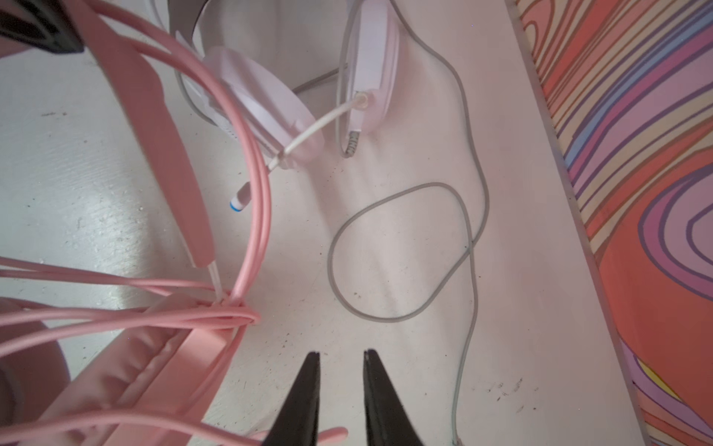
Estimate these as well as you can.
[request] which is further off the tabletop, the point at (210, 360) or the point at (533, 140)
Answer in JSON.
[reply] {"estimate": "point at (210, 360)"}
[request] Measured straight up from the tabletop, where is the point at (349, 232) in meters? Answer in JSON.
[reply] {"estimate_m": 0.000}
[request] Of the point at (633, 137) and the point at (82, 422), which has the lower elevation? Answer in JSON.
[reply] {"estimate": "point at (633, 137)"}
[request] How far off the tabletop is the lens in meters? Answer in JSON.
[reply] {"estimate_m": 0.254}
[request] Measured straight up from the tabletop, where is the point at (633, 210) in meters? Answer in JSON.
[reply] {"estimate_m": 0.034}
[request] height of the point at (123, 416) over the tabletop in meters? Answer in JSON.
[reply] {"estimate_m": 0.149}
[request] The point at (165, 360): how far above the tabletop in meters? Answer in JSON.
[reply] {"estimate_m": 0.134}
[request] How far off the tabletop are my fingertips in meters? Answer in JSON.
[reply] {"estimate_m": 0.161}
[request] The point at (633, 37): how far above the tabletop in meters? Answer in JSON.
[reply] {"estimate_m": 0.070}
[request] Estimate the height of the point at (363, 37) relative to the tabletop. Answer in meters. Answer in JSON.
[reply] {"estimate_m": 0.098}
